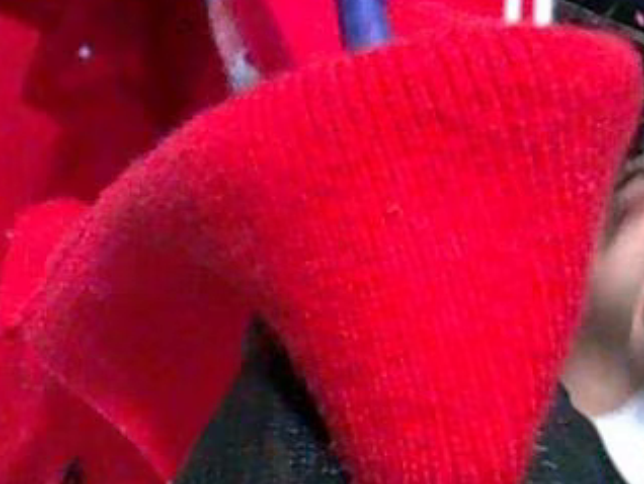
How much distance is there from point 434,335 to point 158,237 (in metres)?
0.03

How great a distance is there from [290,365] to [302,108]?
21 millimetres

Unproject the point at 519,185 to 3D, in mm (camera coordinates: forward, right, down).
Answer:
(59, 14, -4)

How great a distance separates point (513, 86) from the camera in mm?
57

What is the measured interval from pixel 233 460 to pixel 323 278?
0.051ft

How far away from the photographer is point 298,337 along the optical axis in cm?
6.2

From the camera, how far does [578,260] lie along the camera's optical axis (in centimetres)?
6.1

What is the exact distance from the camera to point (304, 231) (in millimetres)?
60

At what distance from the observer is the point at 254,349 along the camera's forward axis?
0.07 meters

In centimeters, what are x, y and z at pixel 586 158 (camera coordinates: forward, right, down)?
(6.0, 1.9, -0.6)

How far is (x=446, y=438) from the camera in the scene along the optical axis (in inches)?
2.29

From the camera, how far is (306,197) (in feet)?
0.19

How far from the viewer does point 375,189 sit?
58 mm

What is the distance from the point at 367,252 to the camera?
5.8 centimetres

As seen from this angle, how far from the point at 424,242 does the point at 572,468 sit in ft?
0.07

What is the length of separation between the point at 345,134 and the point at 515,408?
23 mm

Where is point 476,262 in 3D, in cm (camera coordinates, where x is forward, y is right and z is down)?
(5.8, 1.1, 0.1)
